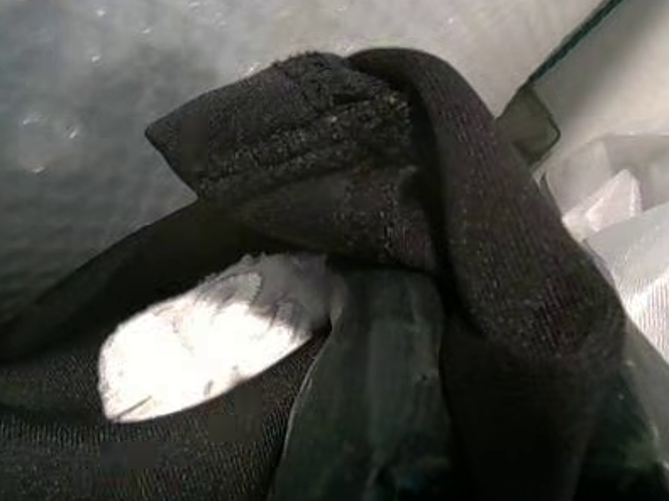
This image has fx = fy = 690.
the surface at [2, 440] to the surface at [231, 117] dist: 58 millimeters
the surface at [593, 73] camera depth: 469 millimeters
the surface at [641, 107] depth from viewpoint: 447 millimeters
